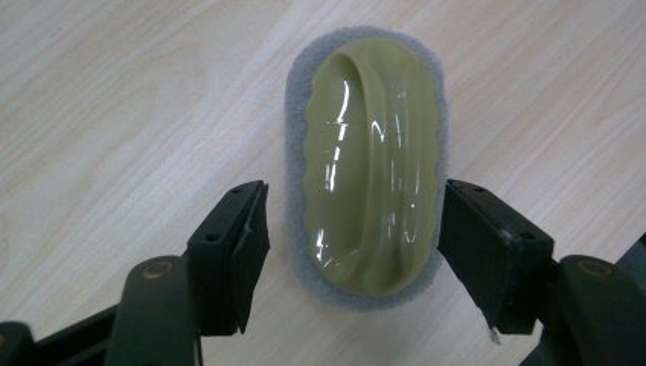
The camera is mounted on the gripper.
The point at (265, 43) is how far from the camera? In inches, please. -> It's 6.8 in away.
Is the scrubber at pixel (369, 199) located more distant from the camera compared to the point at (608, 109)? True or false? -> false
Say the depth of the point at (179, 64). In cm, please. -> It's roughly 16.7 cm from the lens.
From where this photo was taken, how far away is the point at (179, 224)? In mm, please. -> Estimated at 169 mm.
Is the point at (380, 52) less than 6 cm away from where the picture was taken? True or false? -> false
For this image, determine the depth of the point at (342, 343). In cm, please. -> The depth is 17.9 cm.
